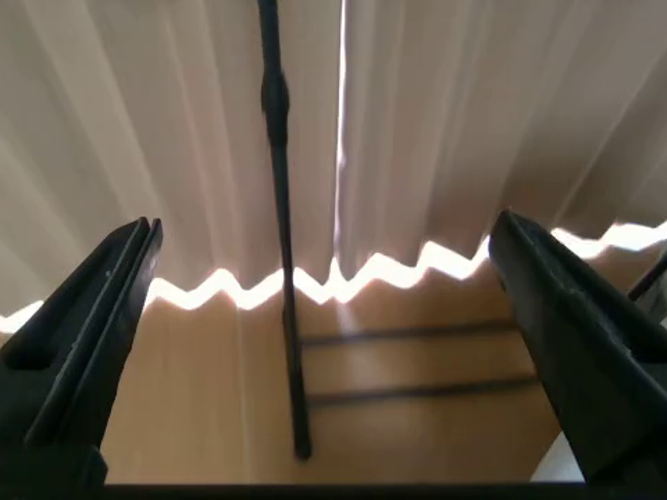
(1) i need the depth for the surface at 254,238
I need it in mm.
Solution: The camera is 1023 mm from the surface at 254,238.
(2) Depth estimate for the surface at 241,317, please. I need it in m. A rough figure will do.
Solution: 1.17 m or so.
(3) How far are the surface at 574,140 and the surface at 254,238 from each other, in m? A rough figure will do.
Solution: Around 0.70 m.
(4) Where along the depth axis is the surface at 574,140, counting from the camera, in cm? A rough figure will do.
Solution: Looks like 96 cm.
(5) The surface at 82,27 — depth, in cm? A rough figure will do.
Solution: Estimated at 60 cm.
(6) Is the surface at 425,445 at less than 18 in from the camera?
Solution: No.
